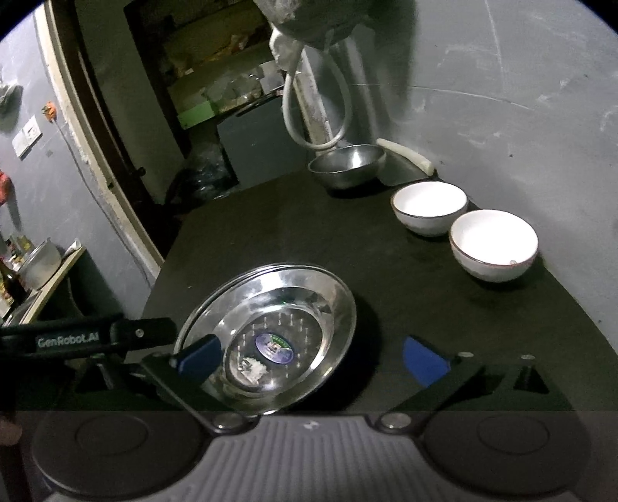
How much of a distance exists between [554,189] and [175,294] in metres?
0.468

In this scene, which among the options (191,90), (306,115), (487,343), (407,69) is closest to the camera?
(487,343)

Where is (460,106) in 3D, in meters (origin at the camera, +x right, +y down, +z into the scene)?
(0.179, -0.199, 0.276)

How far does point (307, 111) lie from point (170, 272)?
61.7cm

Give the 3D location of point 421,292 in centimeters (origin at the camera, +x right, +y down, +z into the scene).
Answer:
(10.0, 2.1, 25.3)

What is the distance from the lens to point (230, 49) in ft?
4.804

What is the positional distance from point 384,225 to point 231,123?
3.235ft

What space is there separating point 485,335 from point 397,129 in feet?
1.514

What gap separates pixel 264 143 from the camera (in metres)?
1.114

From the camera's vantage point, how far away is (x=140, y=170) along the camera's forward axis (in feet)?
4.051

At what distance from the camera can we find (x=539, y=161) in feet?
0.610

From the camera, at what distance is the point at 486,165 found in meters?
0.279

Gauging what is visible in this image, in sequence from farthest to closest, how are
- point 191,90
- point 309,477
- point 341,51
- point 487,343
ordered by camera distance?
point 191,90, point 341,51, point 487,343, point 309,477

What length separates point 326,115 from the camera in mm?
759

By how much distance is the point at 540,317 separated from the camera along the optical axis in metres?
0.185

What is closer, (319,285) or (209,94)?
(319,285)

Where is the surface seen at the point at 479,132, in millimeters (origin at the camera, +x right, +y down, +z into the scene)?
(191, -159, 264)

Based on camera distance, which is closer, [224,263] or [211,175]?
[224,263]

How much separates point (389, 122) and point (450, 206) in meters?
0.336

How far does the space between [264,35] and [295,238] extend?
1904 millimetres

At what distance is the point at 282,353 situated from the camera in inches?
9.35

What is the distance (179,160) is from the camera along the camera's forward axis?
72.23 inches
